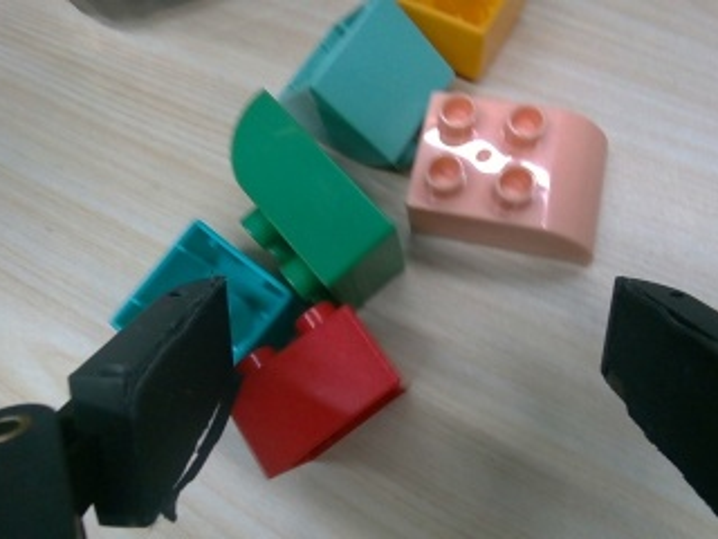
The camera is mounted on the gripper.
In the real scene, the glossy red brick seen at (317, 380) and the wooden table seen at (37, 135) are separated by five inches, point to point.
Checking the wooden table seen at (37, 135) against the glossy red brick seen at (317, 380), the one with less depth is the glossy red brick.
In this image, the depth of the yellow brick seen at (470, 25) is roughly five inches.
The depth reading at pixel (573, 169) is four inches.
